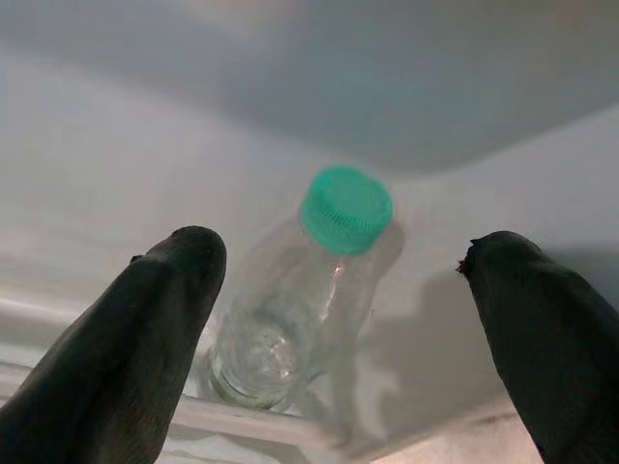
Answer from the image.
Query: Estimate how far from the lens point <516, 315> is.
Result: 8.2 centimetres
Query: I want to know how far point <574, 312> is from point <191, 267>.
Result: 7.2 centimetres
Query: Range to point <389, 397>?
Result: 15.4 centimetres
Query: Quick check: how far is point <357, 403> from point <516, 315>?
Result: 10.9 centimetres
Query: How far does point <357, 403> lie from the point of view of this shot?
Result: 17.1 centimetres
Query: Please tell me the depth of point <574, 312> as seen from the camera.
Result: 6.8 centimetres
